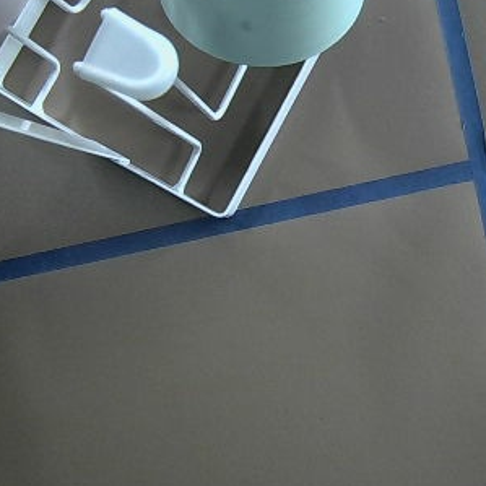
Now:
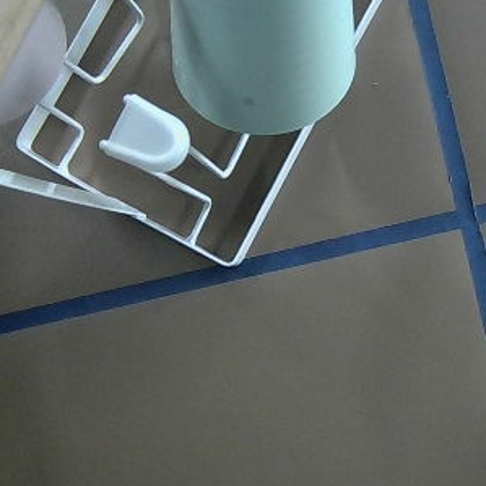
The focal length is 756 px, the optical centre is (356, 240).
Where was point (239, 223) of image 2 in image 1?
[232, 170]
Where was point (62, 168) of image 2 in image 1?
[36, 106]
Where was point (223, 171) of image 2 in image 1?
[215, 112]
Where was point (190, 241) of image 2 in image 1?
[178, 189]
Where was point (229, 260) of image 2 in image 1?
[221, 211]
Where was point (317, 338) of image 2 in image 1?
[316, 297]
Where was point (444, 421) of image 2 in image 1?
[452, 387]
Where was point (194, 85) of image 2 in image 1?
[183, 7]
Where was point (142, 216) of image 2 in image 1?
[125, 162]
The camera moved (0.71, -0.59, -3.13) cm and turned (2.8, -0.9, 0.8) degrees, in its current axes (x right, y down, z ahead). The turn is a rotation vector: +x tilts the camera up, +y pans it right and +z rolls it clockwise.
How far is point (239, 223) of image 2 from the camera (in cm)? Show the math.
Match in image 1: (232, 170)
Lens distortion: small
Without the rotation = (232, 170) rotated by (-2.8, 0.9, -0.8) degrees = (244, 209)
Disparity in y = 209 - 223 = -14 px
Pixels from centre = 209 - 240 = -31 px
Depth = (focal length * move down - pixels from centre * move ahead) / disparity = (756 * (-0.59) - (-31) * (-3.13)) / (-14) = (-446.04 - 97.03) / (-14) = -543.07 / (-14) = 38.8 cm
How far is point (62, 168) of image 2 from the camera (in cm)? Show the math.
Match in image 1: (36, 106)
Lens distortion: small
Without the rotation = (36, 106) rotated by (-2.8, 0.9, -0.8) degrees = (51, 149)
Disparity in y = 149 - 168 = -19 px
Pixels from centre = 149 - 240 = -91 px
Depth = (focal length * move down - pixels from centre * move ahead) / disparity = (756 * (-0.59) - (-91) * (-3.13)) / (-19) = (-446.04 - 284.83) / (-19) = -730.87 / (-19) = 38.5 cm
